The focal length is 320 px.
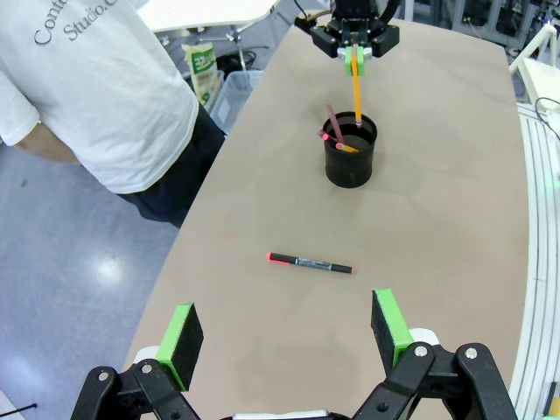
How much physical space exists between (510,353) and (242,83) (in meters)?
1.997

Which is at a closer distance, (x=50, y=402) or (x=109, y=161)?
(x=109, y=161)

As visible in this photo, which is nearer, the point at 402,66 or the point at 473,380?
the point at 473,380

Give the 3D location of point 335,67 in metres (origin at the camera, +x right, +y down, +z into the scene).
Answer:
(0.125, -0.340, 0.670)

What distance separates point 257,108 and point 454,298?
0.523 m

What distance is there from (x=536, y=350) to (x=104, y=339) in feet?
6.078

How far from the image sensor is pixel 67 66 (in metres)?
0.460

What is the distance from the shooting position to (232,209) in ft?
1.806

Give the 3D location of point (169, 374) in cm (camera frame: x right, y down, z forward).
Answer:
(-4.2, 5.9, 10.3)

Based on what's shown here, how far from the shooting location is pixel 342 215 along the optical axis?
1.678 ft

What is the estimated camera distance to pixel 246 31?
2.391m

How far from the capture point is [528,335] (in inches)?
18.47

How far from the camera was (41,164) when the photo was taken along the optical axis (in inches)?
87.31

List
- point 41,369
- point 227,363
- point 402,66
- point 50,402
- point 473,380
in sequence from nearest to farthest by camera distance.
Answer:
point 473,380, point 227,363, point 402,66, point 50,402, point 41,369

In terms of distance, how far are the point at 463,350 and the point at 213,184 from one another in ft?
1.765

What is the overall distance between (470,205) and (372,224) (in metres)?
0.181

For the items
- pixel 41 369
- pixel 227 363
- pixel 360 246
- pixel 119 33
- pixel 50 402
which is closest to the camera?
pixel 227 363

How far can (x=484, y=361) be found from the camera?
0.080 meters

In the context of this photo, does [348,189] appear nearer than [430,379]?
No

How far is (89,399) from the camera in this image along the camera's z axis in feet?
0.247

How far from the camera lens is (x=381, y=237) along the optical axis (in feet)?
1.588

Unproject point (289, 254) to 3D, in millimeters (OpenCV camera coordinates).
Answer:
(13, 61, 498)

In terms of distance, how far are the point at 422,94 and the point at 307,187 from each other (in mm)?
335
